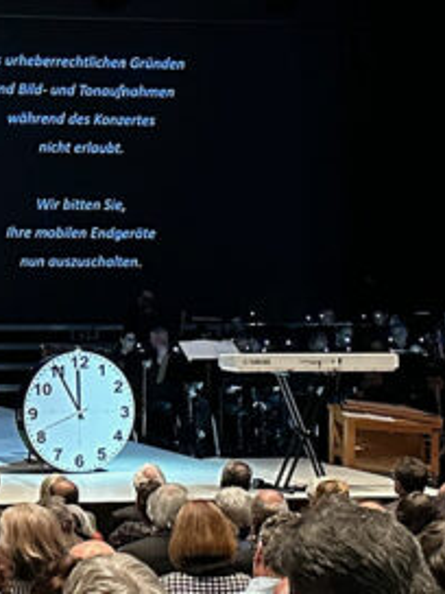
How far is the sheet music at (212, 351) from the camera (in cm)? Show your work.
Endpoints: (179, 350), (239, 350)
Actual size ≈ 38.1 cm
Apparent size = 239 - 179 = 60 px
Focal length ≈ 1740 px
Distance = focal length · actual size / apparent size = 1740 · 38.1 / 60 = 1104.9 cm
